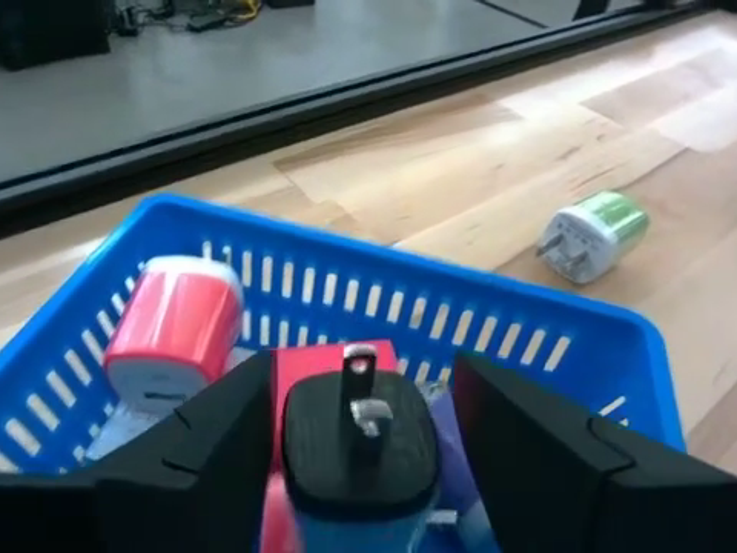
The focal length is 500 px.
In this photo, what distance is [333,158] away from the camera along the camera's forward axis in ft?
0.930

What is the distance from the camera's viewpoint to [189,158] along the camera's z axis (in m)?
0.252

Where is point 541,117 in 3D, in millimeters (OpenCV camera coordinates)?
(115, -107, 345)

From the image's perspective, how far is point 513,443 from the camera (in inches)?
3.21

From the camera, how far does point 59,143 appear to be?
172.2 cm

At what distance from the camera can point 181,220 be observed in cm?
15.3

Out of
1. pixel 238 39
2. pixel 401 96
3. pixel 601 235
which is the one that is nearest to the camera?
pixel 601 235

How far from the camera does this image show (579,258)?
225 mm

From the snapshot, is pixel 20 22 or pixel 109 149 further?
pixel 20 22

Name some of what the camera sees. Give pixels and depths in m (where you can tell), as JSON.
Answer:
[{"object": "blue slotted plastic basket", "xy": [550, 314], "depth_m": 0.144}, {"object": "black plug-in charger block", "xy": [356, 438]}, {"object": "green plug", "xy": [591, 232], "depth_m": 0.217}, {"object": "pink-and-white block", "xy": [169, 332], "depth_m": 0.120}]

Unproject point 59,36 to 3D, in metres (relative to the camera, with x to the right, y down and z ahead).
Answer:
(-1.398, -1.088, 2.121)

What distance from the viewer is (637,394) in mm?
131

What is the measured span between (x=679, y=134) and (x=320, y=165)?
0.246m

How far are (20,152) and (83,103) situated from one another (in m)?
0.387

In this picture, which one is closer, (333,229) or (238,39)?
(333,229)

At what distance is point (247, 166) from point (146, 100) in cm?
203.2

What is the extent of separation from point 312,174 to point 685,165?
22.9cm

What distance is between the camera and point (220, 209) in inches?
5.97
